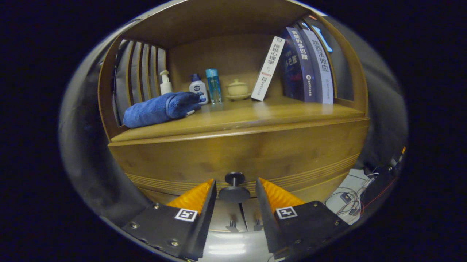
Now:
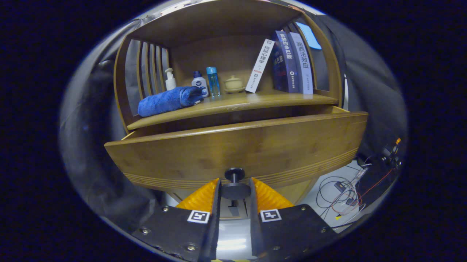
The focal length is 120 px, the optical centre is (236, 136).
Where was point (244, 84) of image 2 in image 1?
[250, 90]
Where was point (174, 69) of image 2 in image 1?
[171, 71]
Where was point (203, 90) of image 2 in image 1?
[202, 96]
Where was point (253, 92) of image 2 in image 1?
[260, 100]
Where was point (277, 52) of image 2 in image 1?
[288, 52]
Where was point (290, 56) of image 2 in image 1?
[306, 57]
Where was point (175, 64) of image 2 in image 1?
[173, 66]
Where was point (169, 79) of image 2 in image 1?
[164, 83]
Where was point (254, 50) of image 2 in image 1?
[261, 50]
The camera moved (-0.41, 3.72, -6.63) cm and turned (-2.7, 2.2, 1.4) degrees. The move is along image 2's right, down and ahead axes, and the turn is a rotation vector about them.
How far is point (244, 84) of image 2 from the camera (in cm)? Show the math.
Same point in image 1: (250, 90)
Lens distortion: too large to triangulate
Depth ≈ 49.5 cm
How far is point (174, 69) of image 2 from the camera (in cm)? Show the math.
Same point in image 1: (171, 71)
Lens distortion: too large to triangulate
Depth ≈ 42.9 cm
